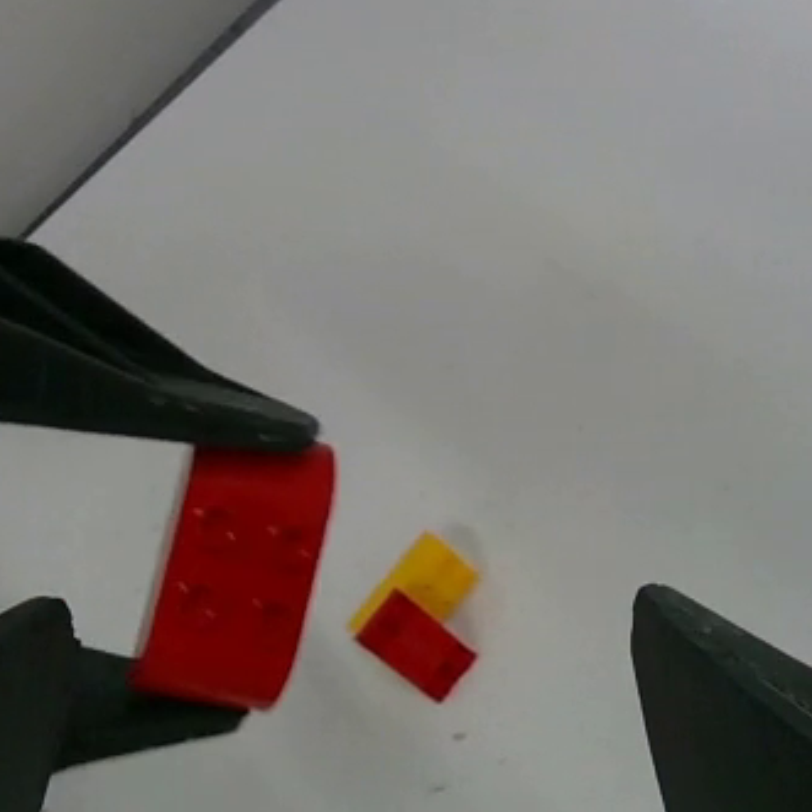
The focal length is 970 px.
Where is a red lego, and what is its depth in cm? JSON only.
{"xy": [236, 585], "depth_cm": 20.2}
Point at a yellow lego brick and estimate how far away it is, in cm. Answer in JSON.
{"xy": [432, 572], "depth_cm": 47.6}
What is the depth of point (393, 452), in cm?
55.1
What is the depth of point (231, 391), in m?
0.206
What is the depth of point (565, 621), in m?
0.475
